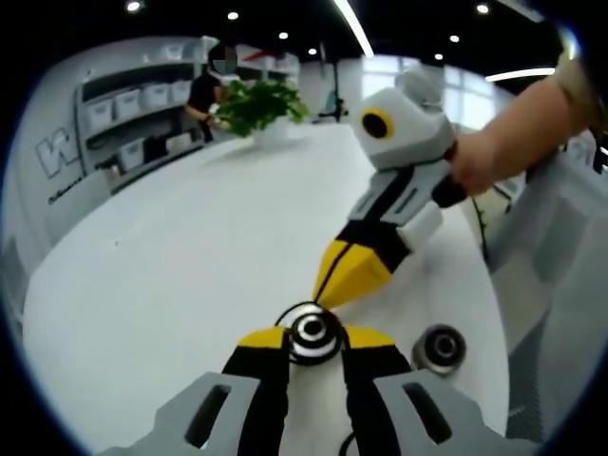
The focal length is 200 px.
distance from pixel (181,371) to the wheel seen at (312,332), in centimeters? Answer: 11.4 cm
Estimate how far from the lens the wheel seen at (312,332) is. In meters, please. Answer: 0.115 m
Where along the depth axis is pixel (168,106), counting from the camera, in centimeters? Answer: 132.6 cm
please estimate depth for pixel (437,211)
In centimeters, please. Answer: 10.6 cm
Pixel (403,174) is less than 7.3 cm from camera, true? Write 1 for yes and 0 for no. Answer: 0
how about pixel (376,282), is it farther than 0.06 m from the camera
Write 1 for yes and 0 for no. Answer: 1
